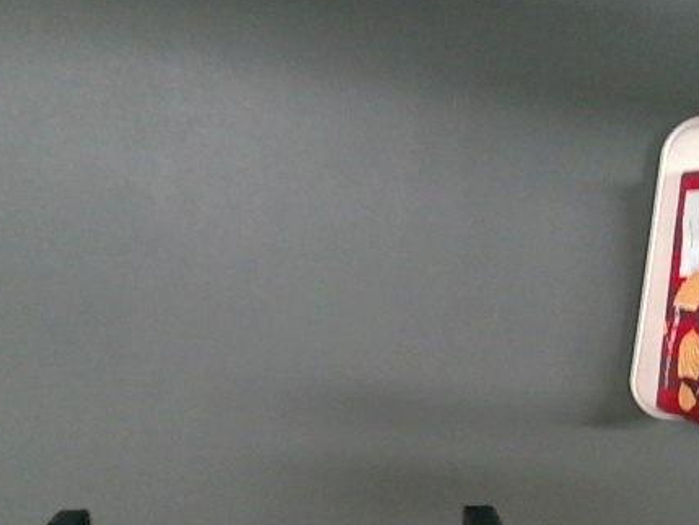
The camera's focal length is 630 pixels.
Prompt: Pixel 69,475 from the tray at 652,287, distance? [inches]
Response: 21.6 inches.

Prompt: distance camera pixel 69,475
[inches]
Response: 21.4 inches.

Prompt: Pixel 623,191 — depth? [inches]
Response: 22.4 inches.

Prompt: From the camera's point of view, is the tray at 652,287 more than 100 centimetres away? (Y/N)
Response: N.

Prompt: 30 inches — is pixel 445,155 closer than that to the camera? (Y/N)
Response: Y.

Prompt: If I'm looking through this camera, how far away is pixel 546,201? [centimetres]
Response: 56.5 centimetres.

